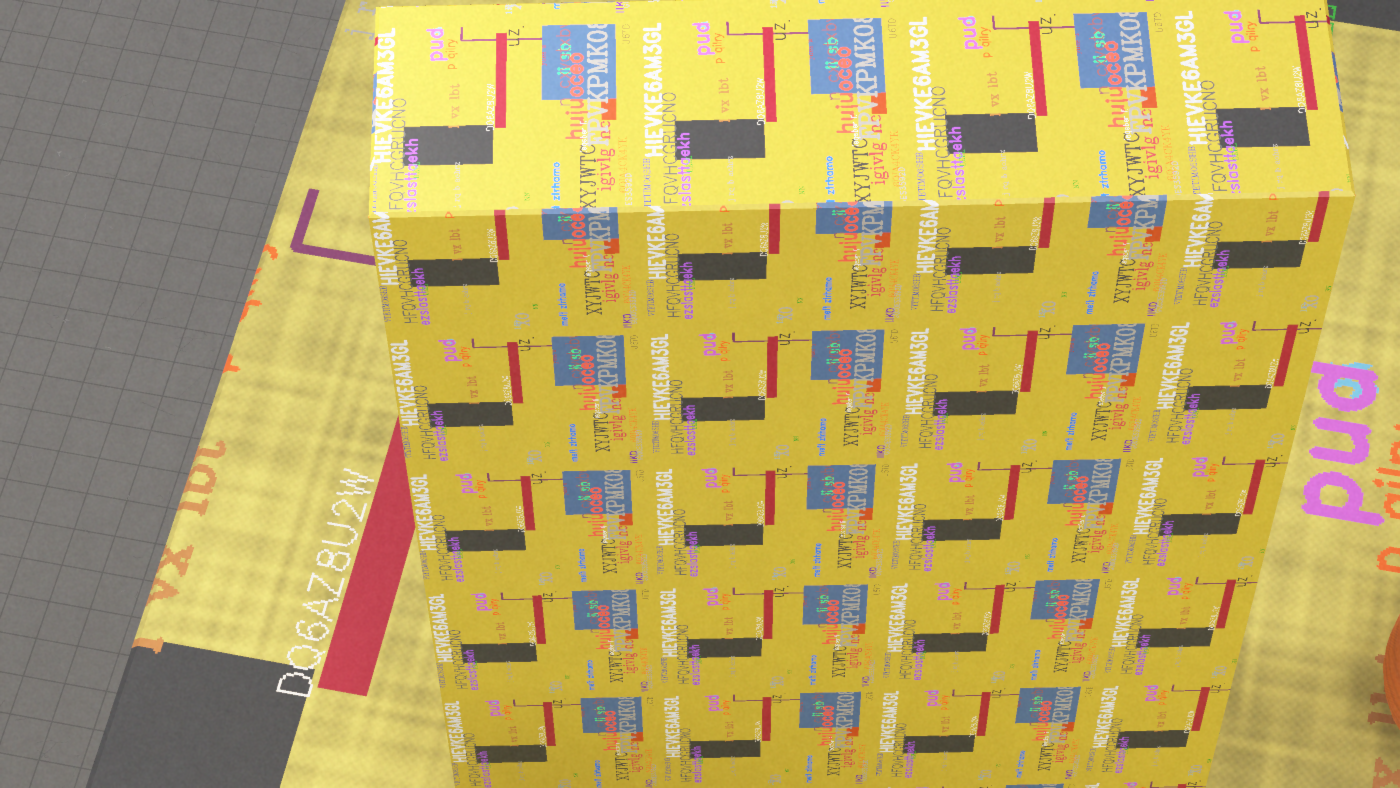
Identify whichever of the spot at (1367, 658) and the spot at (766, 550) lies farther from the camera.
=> the spot at (1367, 658)
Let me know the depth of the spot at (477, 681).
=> 85.9 centimeters
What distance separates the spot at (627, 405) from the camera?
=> 75.4 centimeters
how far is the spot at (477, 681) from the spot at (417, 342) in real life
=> 15.0 centimeters
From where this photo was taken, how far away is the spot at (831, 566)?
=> 81.4 centimeters
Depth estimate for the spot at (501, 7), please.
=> 72.0 centimeters
